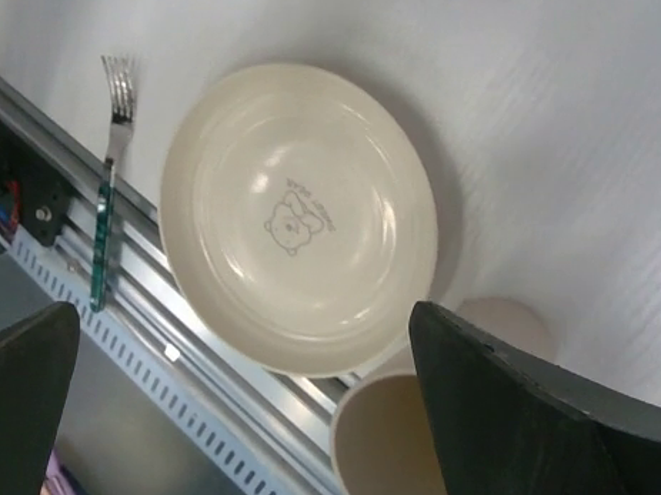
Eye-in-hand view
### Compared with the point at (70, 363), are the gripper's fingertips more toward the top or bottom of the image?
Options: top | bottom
top

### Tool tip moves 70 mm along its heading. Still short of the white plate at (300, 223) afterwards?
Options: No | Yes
Yes

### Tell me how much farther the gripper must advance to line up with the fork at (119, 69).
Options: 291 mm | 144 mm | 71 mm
291 mm

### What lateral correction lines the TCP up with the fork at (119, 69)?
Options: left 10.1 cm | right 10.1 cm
left 10.1 cm

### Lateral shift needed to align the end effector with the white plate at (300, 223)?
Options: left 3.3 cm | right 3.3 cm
right 3.3 cm

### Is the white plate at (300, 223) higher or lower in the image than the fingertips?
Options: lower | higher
higher

